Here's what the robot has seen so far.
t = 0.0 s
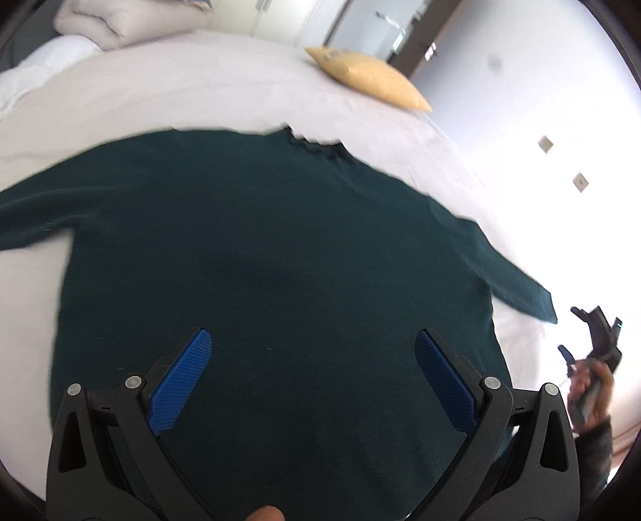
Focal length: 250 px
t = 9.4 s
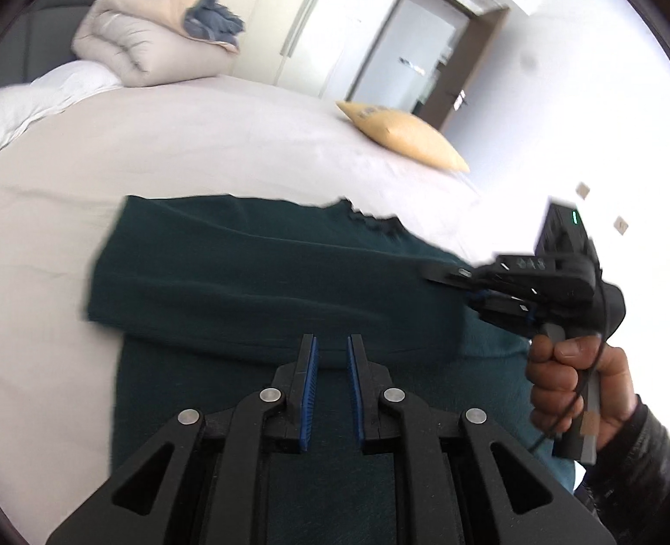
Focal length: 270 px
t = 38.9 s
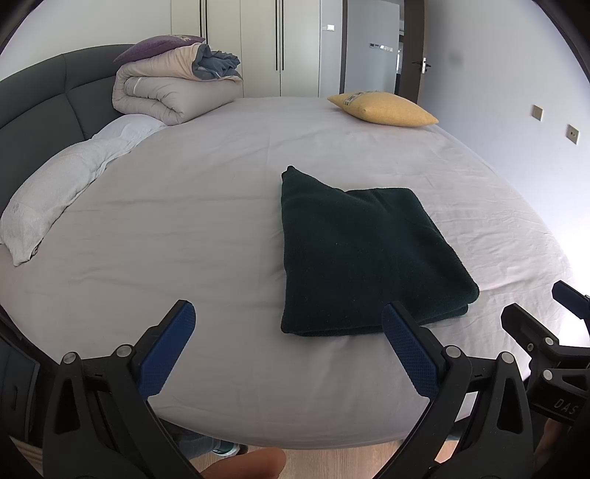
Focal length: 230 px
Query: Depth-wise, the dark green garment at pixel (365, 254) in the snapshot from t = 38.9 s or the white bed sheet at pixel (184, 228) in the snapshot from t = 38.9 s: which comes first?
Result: the dark green garment
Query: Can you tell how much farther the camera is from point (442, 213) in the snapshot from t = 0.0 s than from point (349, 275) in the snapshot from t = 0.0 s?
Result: 197 mm
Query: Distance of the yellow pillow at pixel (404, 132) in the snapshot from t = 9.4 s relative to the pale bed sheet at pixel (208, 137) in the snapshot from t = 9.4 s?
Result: 582 mm
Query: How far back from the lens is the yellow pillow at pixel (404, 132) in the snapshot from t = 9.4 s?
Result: 734 mm
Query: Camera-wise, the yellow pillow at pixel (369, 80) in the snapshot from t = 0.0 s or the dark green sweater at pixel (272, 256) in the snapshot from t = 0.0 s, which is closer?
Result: the dark green sweater
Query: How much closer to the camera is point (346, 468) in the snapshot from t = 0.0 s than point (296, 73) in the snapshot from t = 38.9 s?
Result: 2049 mm
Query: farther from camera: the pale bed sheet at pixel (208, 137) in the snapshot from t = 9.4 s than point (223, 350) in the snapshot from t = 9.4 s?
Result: yes
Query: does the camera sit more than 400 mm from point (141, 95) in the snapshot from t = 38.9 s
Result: yes
